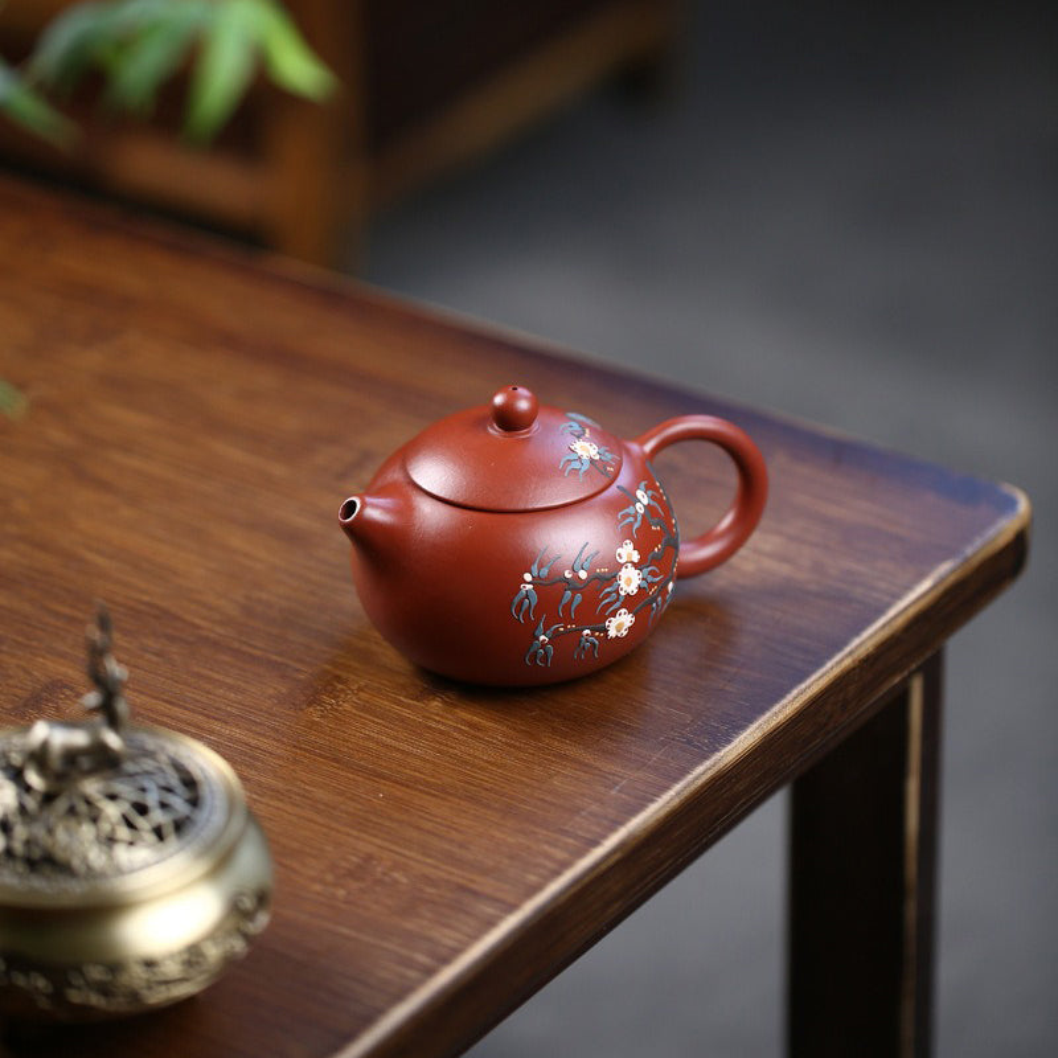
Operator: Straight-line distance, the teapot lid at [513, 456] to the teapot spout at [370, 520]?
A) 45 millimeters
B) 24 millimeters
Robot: A) 45 millimeters
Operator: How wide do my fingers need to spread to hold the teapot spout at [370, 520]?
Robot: 19 millimeters.
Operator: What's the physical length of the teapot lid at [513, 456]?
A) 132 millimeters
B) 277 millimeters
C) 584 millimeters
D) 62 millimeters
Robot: D) 62 millimeters
